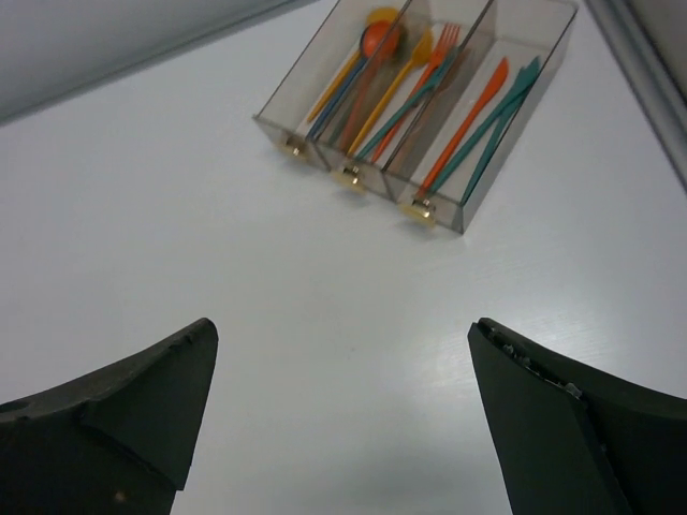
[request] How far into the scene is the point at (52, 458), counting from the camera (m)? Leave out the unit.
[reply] 0.066
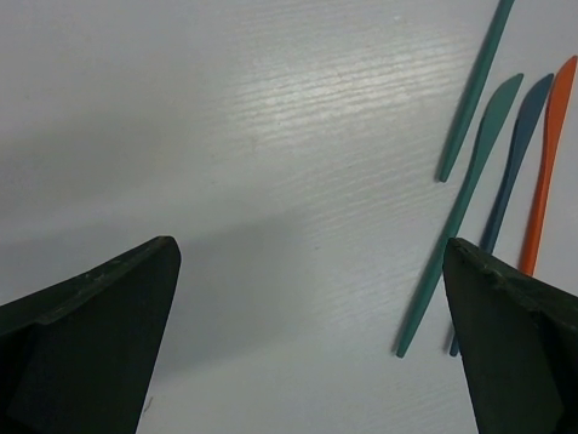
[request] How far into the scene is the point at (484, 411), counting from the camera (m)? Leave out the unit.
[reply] 0.112
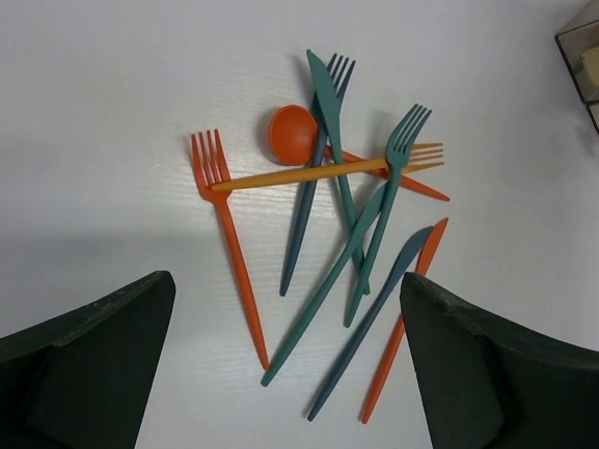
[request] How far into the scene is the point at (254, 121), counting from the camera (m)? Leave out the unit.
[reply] 0.282
